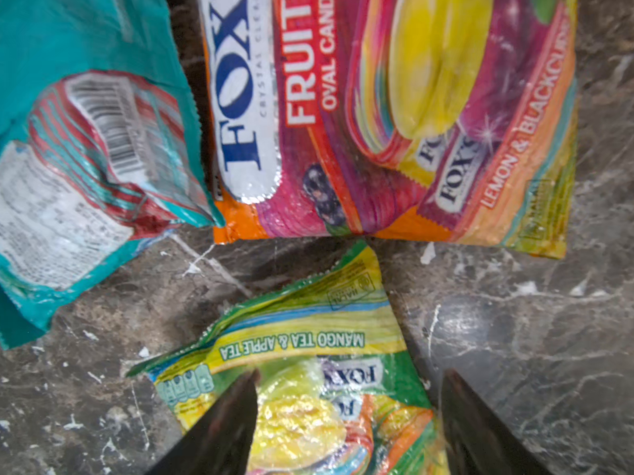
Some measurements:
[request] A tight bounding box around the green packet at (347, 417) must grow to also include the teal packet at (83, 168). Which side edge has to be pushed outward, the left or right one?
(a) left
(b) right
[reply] a
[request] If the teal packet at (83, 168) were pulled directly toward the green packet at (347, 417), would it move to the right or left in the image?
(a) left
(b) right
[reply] b
